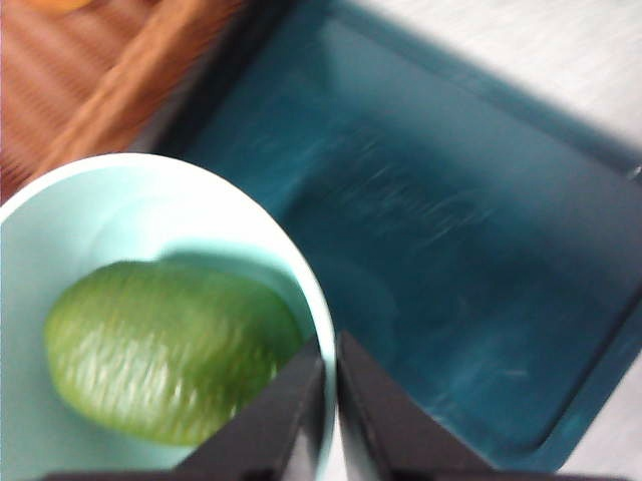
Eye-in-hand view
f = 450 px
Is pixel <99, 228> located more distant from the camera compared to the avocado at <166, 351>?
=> Yes.
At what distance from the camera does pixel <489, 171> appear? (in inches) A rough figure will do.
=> 9 in.
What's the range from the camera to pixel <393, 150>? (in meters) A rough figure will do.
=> 0.24 m.
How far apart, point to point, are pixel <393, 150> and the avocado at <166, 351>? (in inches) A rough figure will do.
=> 7 in.
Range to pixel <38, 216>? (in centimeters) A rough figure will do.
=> 13 cm.
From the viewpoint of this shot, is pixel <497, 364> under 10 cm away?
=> No.
